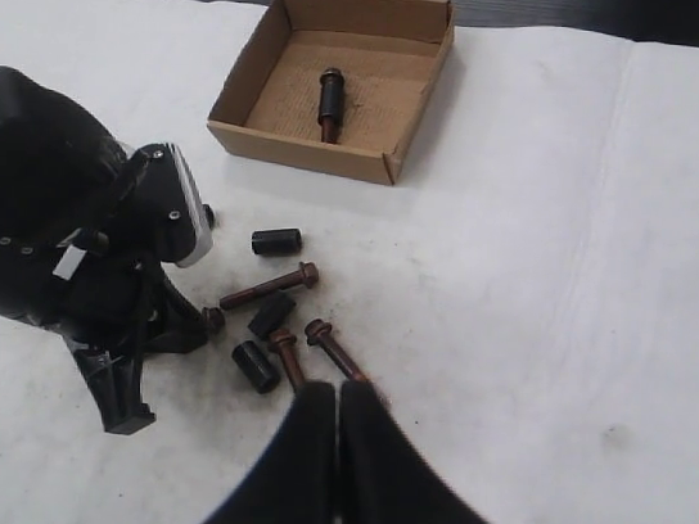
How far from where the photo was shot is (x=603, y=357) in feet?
1.254

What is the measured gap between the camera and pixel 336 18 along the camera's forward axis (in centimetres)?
54.2

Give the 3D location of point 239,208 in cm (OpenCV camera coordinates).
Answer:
(-8.7, -4.2, 49.5)

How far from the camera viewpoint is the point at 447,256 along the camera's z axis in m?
0.436

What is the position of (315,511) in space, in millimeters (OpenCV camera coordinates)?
(-4, 29, 75)

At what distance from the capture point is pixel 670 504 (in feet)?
1.116

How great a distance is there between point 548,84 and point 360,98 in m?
0.146

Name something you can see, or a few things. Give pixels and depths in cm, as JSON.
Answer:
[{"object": "cardboard box", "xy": [298, 147], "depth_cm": 46.4}]

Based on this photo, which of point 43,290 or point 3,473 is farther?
point 3,473

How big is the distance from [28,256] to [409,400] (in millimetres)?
233

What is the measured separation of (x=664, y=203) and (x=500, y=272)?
114mm

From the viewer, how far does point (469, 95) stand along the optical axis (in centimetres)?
49.5

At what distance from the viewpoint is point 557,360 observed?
0.387 metres

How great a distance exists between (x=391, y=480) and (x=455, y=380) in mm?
322

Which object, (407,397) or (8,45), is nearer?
(407,397)

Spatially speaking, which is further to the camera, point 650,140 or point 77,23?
point 77,23

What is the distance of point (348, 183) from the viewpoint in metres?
0.482

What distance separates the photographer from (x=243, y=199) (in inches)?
19.62
